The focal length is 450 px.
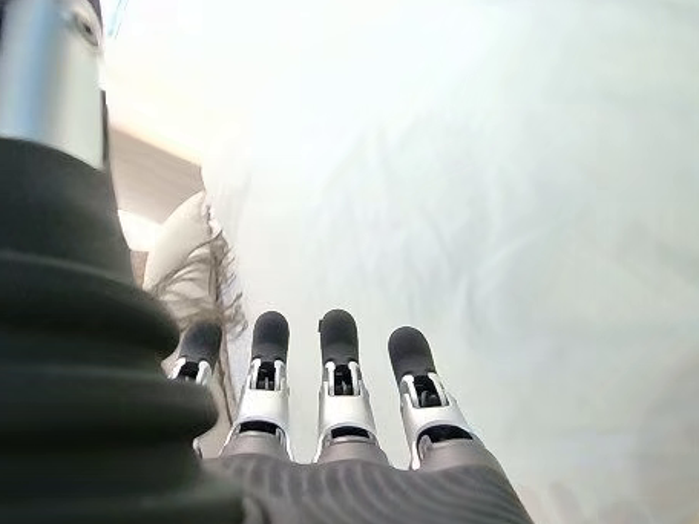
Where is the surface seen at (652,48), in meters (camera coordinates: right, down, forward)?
(0.235, -0.168, 0.418)

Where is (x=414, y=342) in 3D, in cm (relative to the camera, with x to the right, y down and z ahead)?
(2.2, 2.9, 16.6)

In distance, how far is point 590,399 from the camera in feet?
1.23

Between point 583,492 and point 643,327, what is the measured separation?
0.13 m

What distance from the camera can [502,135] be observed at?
1.640ft

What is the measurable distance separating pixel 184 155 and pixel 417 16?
2.37 metres

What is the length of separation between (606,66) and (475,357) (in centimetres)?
27.1

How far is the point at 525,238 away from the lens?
1.483 ft

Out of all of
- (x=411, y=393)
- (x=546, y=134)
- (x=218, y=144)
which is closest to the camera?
(x=411, y=393)

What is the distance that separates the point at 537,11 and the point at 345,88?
29.6cm

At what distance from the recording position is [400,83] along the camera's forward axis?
61.5 cm

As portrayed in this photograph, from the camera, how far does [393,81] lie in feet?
2.06

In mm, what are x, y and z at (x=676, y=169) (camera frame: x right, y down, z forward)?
(238, -68, 394)

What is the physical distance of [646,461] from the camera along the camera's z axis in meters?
0.35

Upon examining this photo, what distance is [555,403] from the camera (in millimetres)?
386

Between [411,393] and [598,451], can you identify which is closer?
[411,393]

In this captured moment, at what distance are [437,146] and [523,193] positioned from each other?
128 millimetres

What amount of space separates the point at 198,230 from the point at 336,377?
138.9 cm

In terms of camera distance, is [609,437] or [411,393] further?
[609,437]

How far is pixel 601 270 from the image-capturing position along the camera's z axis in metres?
0.40

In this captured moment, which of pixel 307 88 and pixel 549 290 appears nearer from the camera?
pixel 549 290

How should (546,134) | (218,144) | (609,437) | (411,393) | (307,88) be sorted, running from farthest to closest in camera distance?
(218,144) > (307,88) > (546,134) > (609,437) > (411,393)

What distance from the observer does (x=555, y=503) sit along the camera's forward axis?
0.37 m
